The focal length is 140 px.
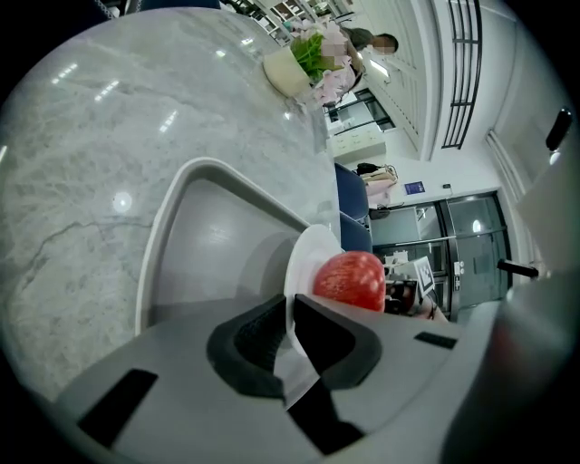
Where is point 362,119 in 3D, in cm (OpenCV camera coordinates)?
(249.3, -384.1, 360.0)

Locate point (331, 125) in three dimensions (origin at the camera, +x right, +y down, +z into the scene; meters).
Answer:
(1.382, -3.485, 3.767)

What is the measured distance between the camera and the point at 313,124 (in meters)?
0.41

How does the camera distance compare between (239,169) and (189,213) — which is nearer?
(189,213)

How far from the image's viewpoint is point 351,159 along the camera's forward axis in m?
3.53

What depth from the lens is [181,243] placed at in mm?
84

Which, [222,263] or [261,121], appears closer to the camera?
[222,263]

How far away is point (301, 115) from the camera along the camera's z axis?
0.33 metres

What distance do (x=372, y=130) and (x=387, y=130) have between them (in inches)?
33.32

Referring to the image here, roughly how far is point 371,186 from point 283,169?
332.1cm

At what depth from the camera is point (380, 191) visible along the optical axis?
2.90m

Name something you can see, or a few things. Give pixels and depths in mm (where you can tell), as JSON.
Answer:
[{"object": "tray", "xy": [209, 227], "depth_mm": 101}, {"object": "apple", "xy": [352, 279]}, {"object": "thin plate", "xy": [304, 264]}]

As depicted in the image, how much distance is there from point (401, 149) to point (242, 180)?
15.588 feet

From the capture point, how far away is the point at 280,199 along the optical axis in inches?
8.09

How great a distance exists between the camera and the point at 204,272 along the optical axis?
96mm

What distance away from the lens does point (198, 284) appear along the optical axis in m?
0.09

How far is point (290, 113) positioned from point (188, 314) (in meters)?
0.41

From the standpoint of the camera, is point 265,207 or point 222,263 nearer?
point 222,263
